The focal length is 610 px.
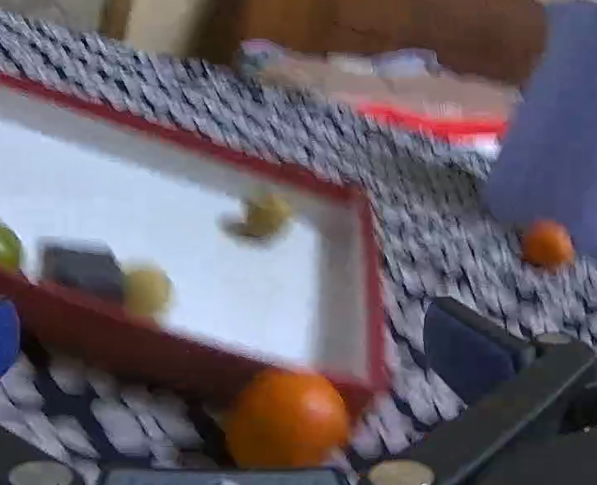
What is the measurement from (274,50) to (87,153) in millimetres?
986

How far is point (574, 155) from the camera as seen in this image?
1.706 ft

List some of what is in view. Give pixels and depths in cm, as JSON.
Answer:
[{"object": "orange", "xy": [289, 417], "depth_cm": 20.0}, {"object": "blue jug", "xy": [594, 133], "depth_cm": 50.8}]

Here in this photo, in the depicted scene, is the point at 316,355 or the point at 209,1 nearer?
the point at 316,355

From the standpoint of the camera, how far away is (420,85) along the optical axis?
150.4 centimetres

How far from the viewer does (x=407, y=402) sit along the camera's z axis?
0.922ft

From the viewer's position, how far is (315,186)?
0.395 metres

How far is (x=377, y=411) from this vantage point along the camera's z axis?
0.267 m

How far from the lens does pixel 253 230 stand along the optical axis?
1.174 feet

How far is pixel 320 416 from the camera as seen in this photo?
0.662 ft

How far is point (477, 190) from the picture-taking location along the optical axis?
0.617 metres

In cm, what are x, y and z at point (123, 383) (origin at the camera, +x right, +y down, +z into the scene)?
(-6.8, 5.8, 23.5)

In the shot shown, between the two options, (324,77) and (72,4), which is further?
(324,77)

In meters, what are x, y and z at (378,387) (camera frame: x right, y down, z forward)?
(0.032, 0.056, 0.233)

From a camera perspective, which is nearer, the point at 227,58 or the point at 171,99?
the point at 171,99

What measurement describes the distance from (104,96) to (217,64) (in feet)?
2.768

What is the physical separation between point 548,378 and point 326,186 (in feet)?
1.044

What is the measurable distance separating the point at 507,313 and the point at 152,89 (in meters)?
0.392
